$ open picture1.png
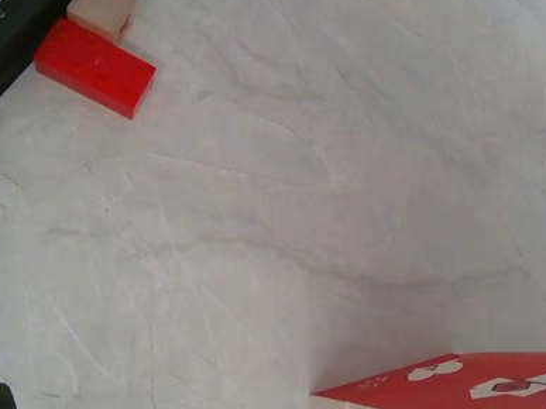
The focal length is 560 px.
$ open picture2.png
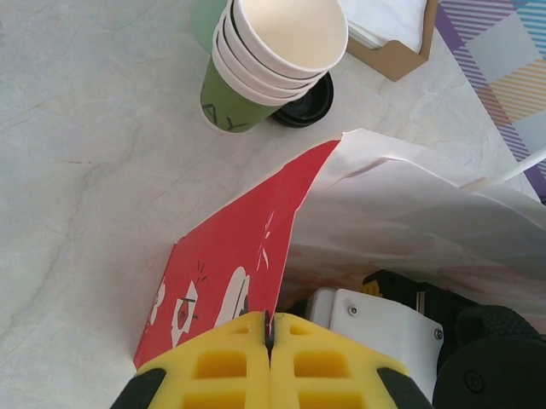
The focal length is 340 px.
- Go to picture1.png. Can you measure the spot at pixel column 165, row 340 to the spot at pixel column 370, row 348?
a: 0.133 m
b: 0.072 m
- a: 0.133 m
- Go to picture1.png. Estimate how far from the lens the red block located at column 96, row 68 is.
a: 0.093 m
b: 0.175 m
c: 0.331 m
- c: 0.331 m
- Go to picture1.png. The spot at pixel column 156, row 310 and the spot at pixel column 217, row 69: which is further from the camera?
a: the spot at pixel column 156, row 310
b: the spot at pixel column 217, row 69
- b: the spot at pixel column 217, row 69
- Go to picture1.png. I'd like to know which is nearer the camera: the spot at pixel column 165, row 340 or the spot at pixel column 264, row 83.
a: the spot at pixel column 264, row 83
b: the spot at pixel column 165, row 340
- b: the spot at pixel column 165, row 340
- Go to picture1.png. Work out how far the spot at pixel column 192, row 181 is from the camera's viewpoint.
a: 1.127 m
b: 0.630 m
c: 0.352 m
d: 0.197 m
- c: 0.352 m
